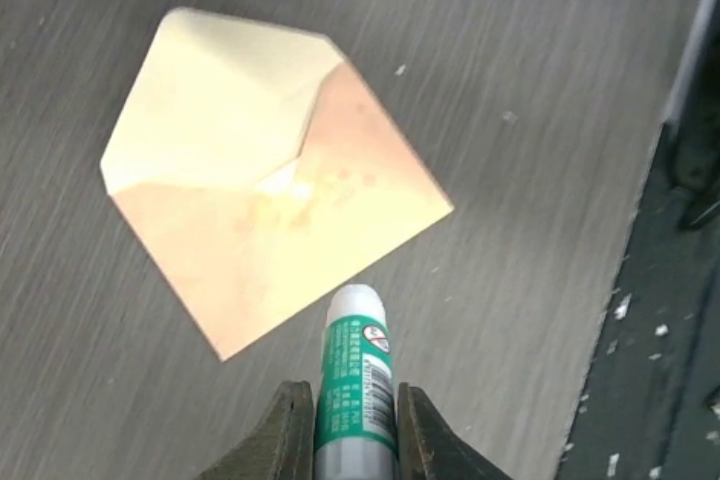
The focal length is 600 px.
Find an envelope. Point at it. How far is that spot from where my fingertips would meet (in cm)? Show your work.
Where the fingertips would meet: at (356, 398), depth: about 14.9 cm
Envelope: at (262, 175), depth: about 34.4 cm
Ahead = object depth - fingertip depth = 34.4 - 14.9 = 19.5 cm
Right of the fingertips: about -5.8 cm
Down from the fingertips: about -10.4 cm
Straight-line distance = sqrt(ahead^2 + right^2 + down^2) = sqrt(19.5^2 + (-5.8)^2 + (-10.4)^2) = 22.8 cm
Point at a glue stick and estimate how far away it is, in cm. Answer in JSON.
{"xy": [356, 465], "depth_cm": 12.3}
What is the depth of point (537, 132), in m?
0.374
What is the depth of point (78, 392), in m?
0.315
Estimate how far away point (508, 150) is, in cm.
36.9
